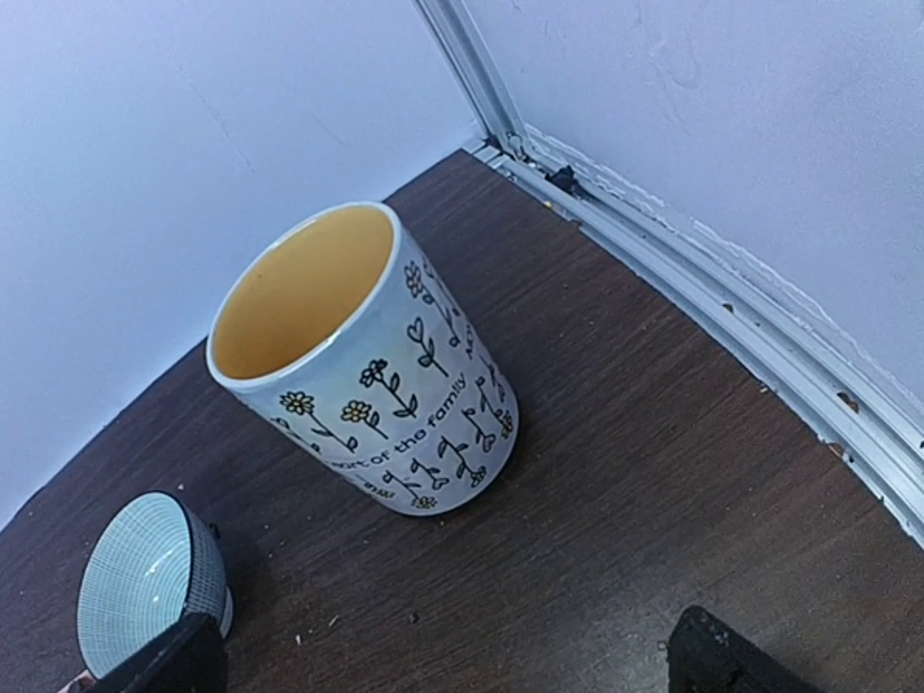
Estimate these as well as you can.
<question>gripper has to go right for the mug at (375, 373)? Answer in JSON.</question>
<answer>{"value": false}</answer>
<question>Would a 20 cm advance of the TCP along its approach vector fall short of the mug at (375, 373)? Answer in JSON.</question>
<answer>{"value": false}</answer>
